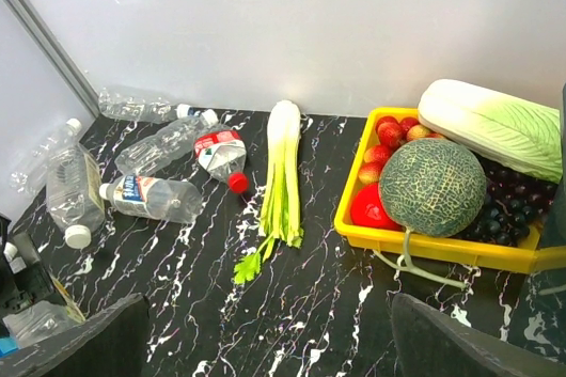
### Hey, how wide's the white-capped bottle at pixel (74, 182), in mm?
It's about 88 mm across.

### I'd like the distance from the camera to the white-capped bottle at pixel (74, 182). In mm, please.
It's 751 mm away.

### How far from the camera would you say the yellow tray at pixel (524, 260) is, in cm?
Around 49.9 cm.

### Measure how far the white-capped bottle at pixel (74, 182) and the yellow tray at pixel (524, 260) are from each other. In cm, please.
~72.3 cm

